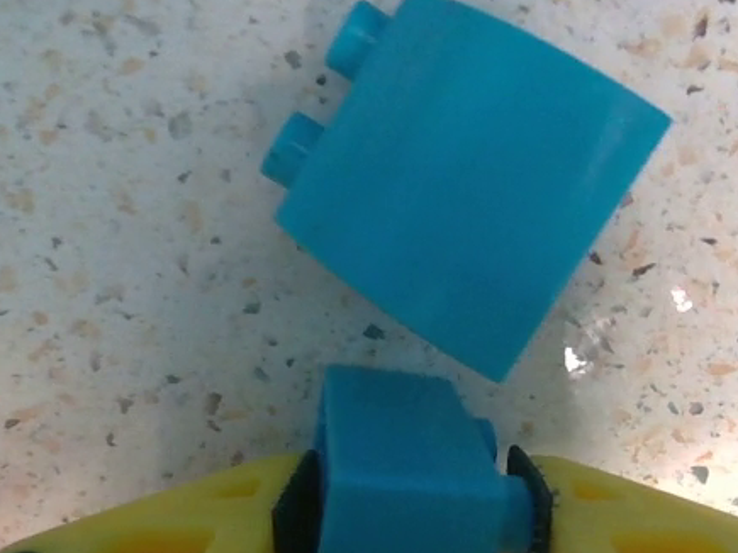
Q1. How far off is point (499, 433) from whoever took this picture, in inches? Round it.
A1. about 4 inches

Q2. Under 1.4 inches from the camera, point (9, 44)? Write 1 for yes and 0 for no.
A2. 0

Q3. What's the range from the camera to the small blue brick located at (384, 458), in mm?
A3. about 76 millimetres

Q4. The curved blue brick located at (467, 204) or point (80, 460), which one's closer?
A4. the curved blue brick located at (467, 204)

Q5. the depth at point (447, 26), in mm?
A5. about 67 millimetres

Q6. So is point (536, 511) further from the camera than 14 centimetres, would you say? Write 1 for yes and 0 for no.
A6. 0

